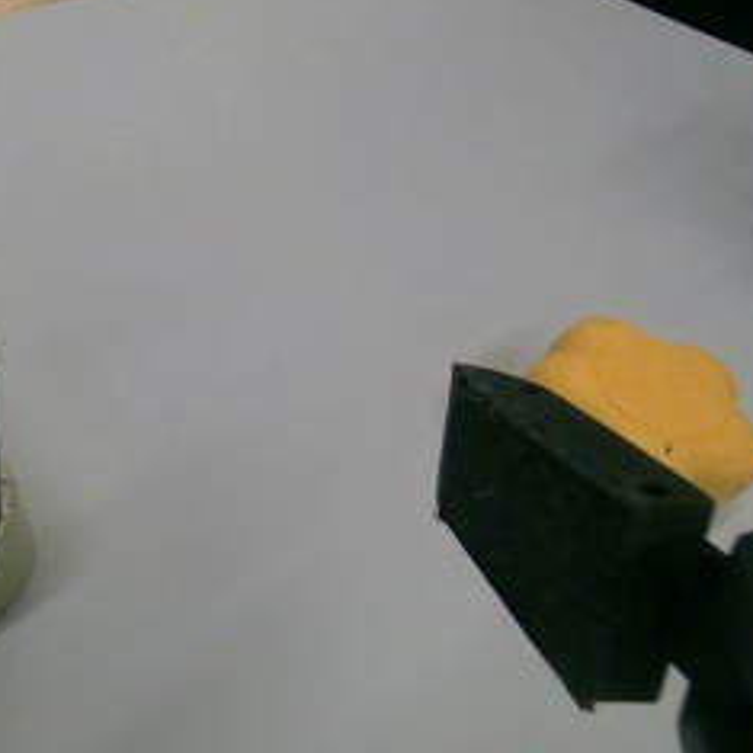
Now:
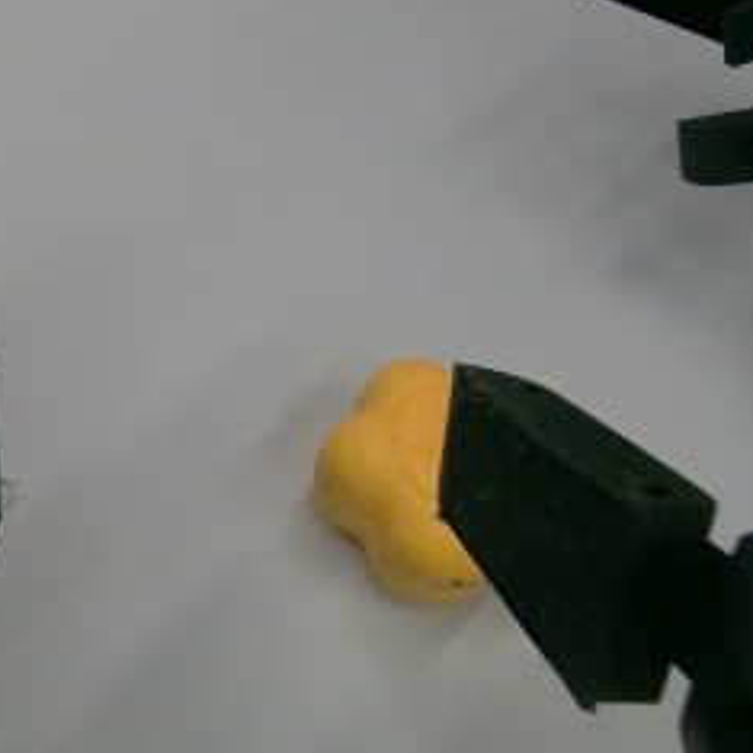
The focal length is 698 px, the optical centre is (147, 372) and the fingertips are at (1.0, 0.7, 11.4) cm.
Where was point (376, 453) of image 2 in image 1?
[579, 381]
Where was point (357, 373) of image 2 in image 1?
[535, 338]
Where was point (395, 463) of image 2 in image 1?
[599, 391]
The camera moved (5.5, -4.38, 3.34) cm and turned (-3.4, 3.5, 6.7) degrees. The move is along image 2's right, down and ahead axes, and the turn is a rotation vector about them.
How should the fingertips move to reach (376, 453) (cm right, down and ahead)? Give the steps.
Match in image 1: (579, 381)
Lens distortion: small
Corrected for the turn = (579, 381) rotated by (3.4, -3.5, -6.7) degrees = (519, 294)
Disparity in y = 294 − 453 = -159 px
Pixels from centre = 294 − 372 = -78 px
Depth = (focal length × move down − pixels from centre × move ahead) ÷ disparity = (698 × (-4.38) − (-78) × 3.34) ÷ (-159) = (-3057.24 − (-260.52)) ÷ (-159) = -2796.72 ÷ (-159) = 17.6 cm
Right of the camera = (x − centre x) × depth ÷ focal length = (376 − 147) × 17.6 ÷ 698 = 5.8 cm
Down from the camera = (y − centre y) × depth ÷ focal length = (453 − 372) × 17.6 ÷ 698 = 2.0 cm
From the fingertips = (right, down, depth) − fingertips = (5.8, 2.0, 17.6) − (1.0, 0.7, 11.4) = (4.8, 1.3, 6.2) cm
Would closing now pinch that exact spot? no
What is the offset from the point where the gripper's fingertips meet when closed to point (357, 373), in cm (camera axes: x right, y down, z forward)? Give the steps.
Match in image 1: (535, 338)
Lens distortion: small
Corrected for the turn = (535, 338) rotated by (3.4, -3.5, -6.7) degrees = (475, 257)
Disparity in x = 475 − 357 = 118 px
Pixels from centre = 475 − 147 = 328 px
Depth = (focal length × move right − pixels from centre × move ahead) ÷ disparity = (698 × 5.5 − 328 × 3.34) ÷ 118 = (3839 − 1095.52) ÷ 118 = 2743.48 ÷ 118 = 23.2 cm
Right of the camera = (x − centre x) × depth ÷ focal length = (357 − 147) × 23.2 ÷ 698 = 7.0 cm
Down from the camera = (y − centre y) × depth ÷ focal length = (373 − 372) × 23.2 ÷ 698 = 0.0 cm
From the fingertips = (right, down, depth) − fingertips = (7.0, 0.0, 23.2) − (1.0, 0.7, 11.4) = (6.0, -0.7, 11.8) cm
Would closing now pinch that exact spot? no
